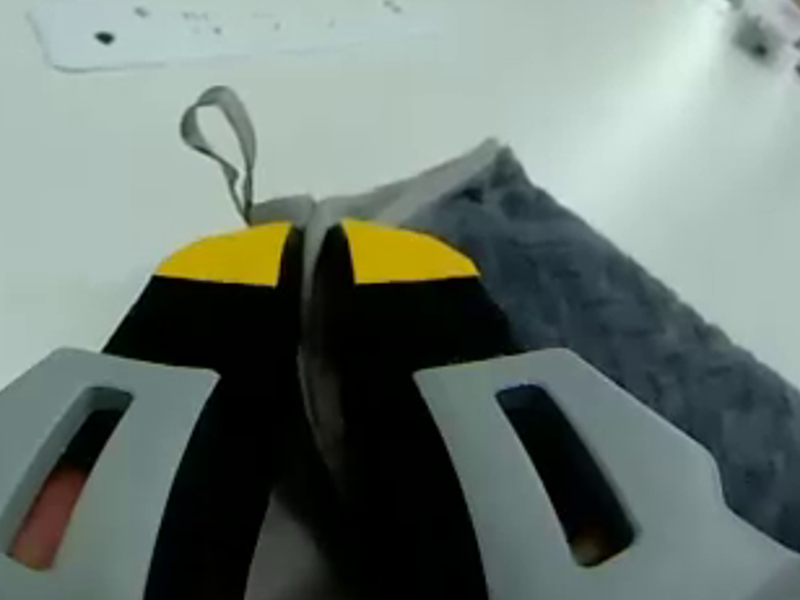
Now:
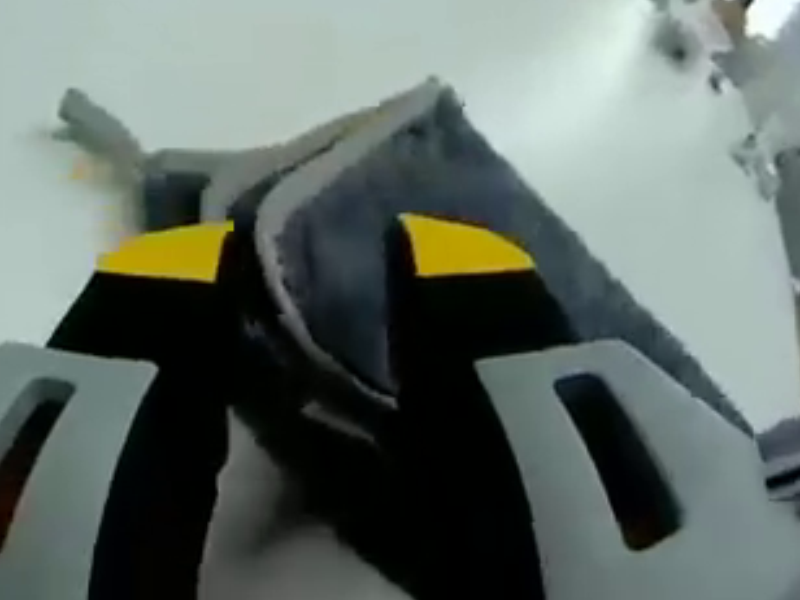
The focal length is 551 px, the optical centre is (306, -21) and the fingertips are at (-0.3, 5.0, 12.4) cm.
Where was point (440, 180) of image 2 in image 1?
[496, 236]
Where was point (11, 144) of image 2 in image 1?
[38, 243]
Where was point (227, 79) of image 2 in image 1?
[267, 161]
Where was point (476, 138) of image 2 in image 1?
[539, 195]
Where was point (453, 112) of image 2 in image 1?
[512, 173]
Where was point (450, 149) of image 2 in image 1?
[510, 208]
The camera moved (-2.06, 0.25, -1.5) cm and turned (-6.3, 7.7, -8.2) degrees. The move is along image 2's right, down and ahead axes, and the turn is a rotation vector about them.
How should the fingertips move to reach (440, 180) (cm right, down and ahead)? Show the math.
Same point in image 1: (496, 236)
Lens distortion: too large to triangulate
Depth: about 21.2 cm
Right of the camera: about 5.5 cm
Down from the camera: about 8.3 cm
From the fingertips = (right, down, depth) - fingertips = (5.5, 8.3, 21.2) - (-0.3, 5.0, 12.4) = (5.8, 3.3, 8.8) cm
Would the fingertips close on that exact spot? no
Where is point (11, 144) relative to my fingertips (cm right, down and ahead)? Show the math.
Same point in image 1: (38, 243)
Lens distortion: too large to triangulate
Depth: about 15.1 cm
Right of the camera: about -9.3 cm
Down from the camera: about 5.2 cm
From the fingertips = (right, down, depth) - fingertips = (-9.3, 5.2, 15.1) - (-0.3, 5.0, 12.4) = (-9.0, 0.2, 2.7) cm
Would the fingertips close on that exact spot? no
